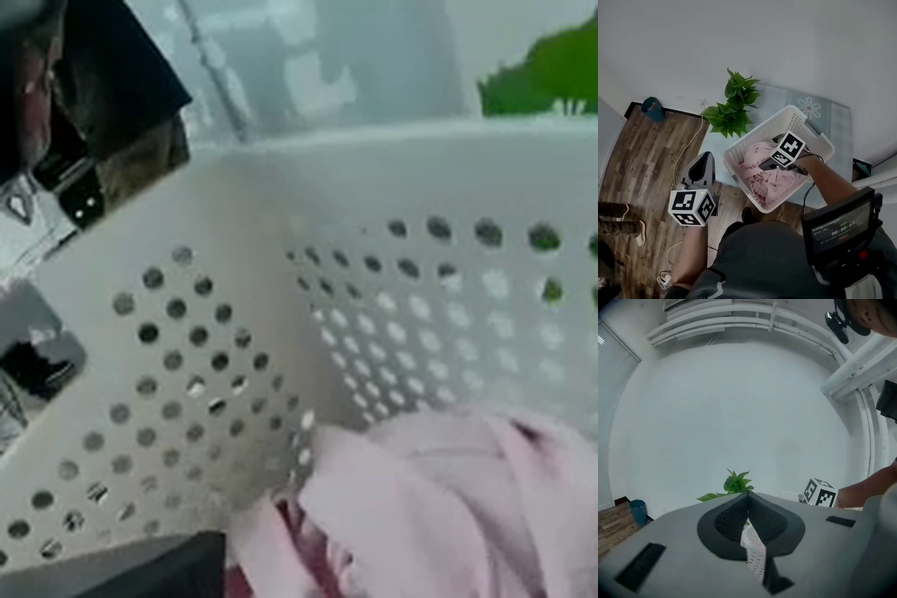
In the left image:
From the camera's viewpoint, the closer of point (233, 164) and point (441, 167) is point (441, 167).
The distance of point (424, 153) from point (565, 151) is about 4.5 cm.
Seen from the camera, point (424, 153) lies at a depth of 12.8 cm.
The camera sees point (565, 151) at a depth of 9.3 cm.
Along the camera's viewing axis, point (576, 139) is 8.9 cm out.
